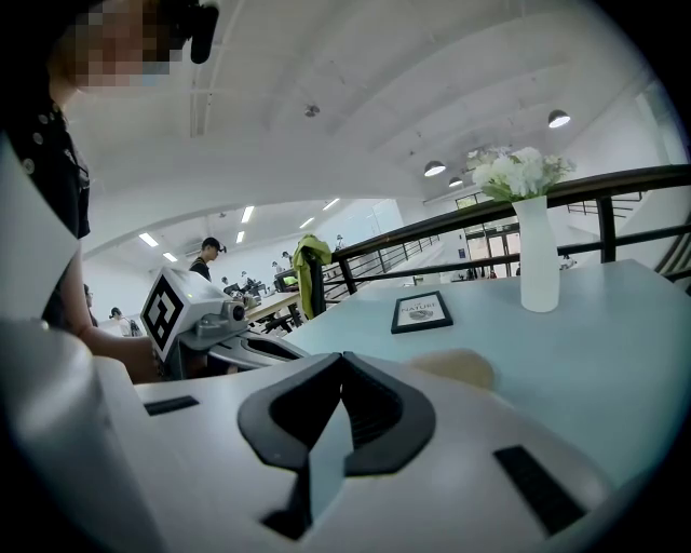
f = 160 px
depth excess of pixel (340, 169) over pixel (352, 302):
2.50 metres
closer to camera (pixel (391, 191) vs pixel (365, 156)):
pixel (365, 156)
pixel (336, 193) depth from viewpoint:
3.39 metres
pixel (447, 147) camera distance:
3.27 metres
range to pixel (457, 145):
3.15 metres
